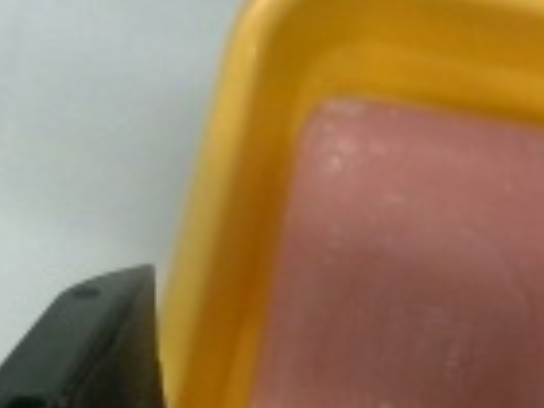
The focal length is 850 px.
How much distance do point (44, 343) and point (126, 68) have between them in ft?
0.35

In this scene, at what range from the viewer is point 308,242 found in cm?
12.9

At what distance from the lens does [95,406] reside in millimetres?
78

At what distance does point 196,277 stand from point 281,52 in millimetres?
39

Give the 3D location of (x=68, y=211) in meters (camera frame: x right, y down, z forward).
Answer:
(-0.042, 0.002, 0.177)

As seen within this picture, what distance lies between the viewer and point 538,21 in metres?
0.14

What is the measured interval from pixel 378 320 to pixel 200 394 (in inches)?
1.36

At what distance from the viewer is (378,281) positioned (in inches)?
4.94

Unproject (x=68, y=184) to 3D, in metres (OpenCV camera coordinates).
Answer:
(-0.042, -0.004, 0.178)

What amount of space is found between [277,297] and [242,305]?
0.01 metres

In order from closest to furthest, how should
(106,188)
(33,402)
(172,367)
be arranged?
(33,402), (172,367), (106,188)

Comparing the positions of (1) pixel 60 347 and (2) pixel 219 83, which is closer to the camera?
(1) pixel 60 347

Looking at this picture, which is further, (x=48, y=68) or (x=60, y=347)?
(x=48, y=68)

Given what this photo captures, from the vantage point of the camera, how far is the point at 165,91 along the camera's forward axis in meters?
0.18

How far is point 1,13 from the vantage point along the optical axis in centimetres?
18.4

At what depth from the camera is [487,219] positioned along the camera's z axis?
0.409 feet

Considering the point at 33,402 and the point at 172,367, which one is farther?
the point at 172,367

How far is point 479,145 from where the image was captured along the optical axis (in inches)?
5.00

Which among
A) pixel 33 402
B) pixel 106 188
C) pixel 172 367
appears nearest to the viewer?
pixel 33 402

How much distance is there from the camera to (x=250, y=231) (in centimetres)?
14.2

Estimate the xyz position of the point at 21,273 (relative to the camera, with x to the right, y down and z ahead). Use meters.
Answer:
(-0.052, 0.015, 0.176)

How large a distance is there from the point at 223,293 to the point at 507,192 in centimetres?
4.8

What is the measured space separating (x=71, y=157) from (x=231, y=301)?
0.06 metres
